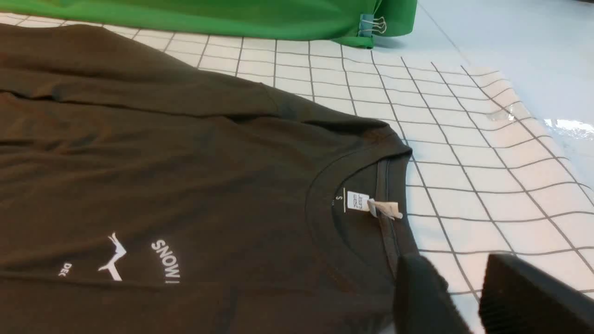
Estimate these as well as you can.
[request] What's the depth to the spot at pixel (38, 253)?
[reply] I'd say 27.0 centimeters.
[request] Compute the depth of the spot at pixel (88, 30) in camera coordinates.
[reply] It's 50.3 centimeters away.
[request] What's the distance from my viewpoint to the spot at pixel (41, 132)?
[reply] 37.1 centimeters, roughly.
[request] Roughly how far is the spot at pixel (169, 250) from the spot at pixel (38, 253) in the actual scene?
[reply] They're about 8.0 centimeters apart.
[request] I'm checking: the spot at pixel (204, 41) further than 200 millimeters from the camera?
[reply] Yes.
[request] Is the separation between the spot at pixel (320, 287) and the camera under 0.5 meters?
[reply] Yes.
